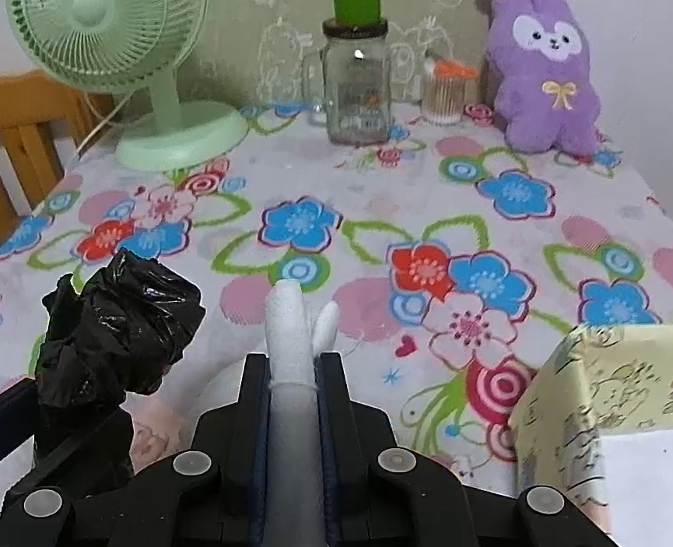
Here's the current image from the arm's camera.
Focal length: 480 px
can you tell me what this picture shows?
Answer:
a black gripper holds something white and soft-looking over a table with a flowery cloth, with a green fan, a glass jar mug, a purple plush toy and a pale yellow patterned box around it.
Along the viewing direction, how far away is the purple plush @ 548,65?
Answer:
47.7 cm
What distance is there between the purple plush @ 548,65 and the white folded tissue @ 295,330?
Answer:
50.8 cm
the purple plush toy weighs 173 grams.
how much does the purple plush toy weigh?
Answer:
it weighs 173 grams.
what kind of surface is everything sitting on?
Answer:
it's a table covered with a white cloth that has colorful flowers on it.
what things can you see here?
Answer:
there's a green fan, a glass jar mug, a small container with an orange top, a purple plush toy, a pale yellow patterned box, some crumpled black plastic and a white item in the gripper.
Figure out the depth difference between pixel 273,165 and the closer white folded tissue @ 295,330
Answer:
39.6 cm
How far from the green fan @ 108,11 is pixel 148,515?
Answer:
43.9 cm
